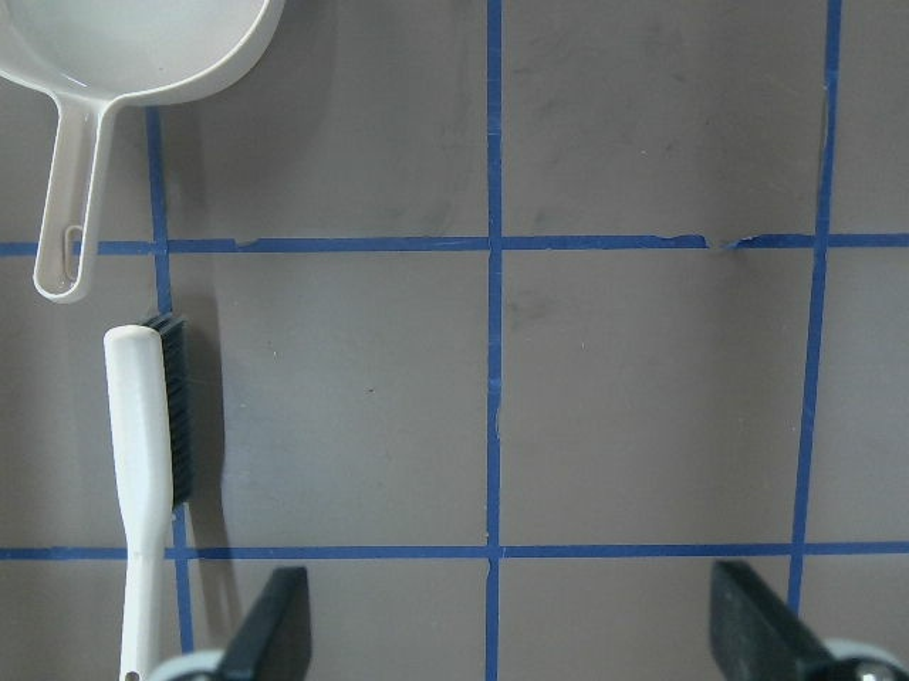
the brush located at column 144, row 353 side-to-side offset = Left 220mm
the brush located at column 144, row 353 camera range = 434mm
